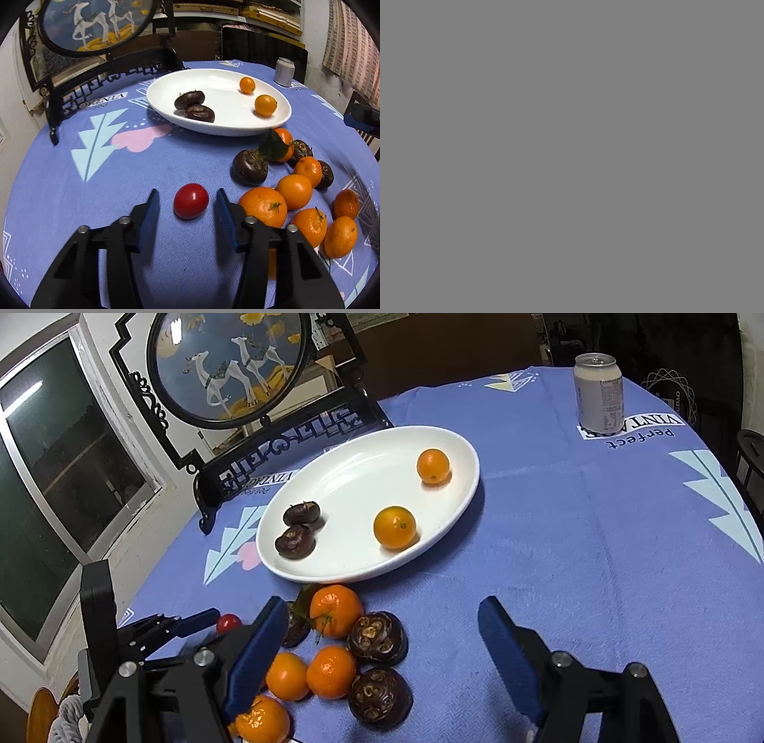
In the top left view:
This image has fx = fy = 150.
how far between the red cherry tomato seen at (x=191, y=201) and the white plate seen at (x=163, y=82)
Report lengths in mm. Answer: 248 mm
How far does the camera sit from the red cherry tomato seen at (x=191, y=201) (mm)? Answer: 110 mm
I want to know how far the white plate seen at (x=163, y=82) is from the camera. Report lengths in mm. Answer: 269 mm
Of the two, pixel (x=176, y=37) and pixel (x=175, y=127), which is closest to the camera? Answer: Pixel (x=175, y=127)
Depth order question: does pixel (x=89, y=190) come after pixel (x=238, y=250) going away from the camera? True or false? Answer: True
